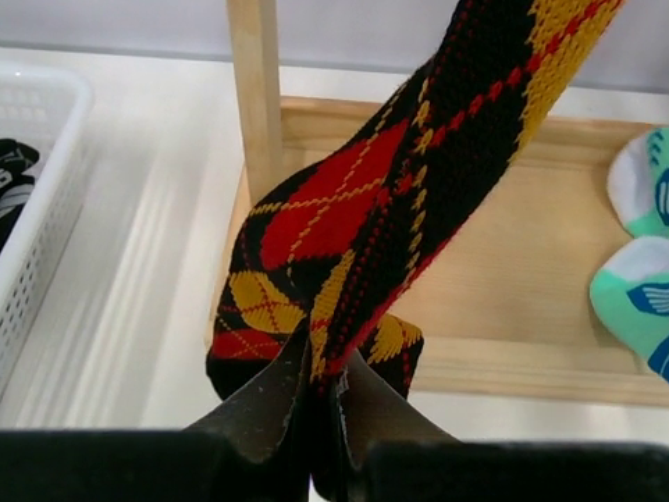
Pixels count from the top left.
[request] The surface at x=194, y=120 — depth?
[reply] Approx. 52.3cm
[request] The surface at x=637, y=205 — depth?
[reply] Approx. 43.7cm
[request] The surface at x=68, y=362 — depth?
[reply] Approx. 37.0cm
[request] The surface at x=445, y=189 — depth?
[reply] Approx. 8.8cm
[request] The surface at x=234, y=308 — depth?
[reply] Approx. 18.0cm
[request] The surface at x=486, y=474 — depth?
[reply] Approx. 3.3cm
